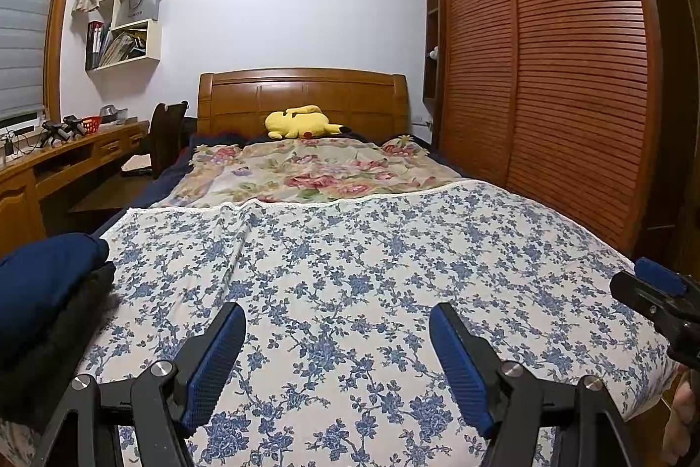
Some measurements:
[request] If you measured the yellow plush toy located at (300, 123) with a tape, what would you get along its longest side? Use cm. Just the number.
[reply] 38.9
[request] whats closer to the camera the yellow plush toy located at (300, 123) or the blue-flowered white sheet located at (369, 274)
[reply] blue-flowered white sheet
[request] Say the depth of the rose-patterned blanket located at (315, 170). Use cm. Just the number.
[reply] 131.6
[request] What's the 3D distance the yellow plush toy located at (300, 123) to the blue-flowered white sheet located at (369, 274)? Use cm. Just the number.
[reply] 137.3
